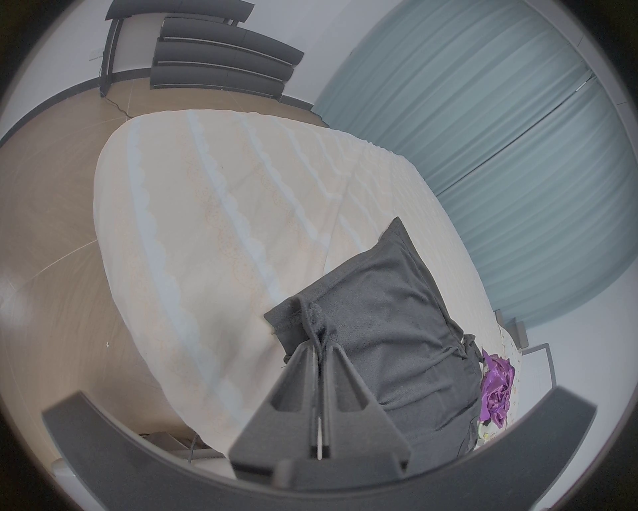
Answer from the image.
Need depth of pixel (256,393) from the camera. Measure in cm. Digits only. 10.0
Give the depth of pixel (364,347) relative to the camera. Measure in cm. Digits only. 16.3
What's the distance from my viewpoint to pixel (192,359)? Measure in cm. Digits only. 8.9
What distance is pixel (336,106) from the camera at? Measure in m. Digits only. 1.537
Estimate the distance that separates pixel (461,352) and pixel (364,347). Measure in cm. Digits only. 31.6
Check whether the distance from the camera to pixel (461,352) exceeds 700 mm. no
